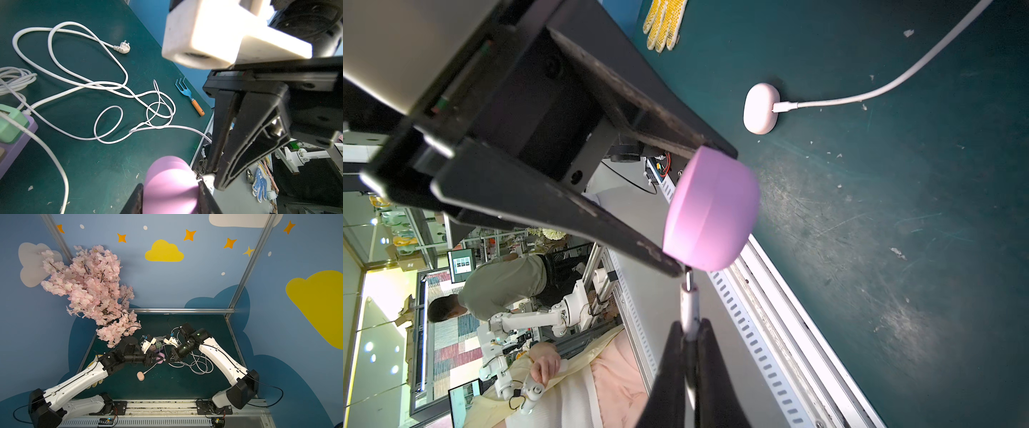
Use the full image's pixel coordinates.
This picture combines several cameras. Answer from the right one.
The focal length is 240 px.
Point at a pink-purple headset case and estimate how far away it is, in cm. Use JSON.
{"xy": [711, 214], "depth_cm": 7.1}
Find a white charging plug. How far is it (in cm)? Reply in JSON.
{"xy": [690, 302], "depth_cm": 8.7}
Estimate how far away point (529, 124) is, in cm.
9.5
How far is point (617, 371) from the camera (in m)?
0.878
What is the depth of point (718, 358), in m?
0.078
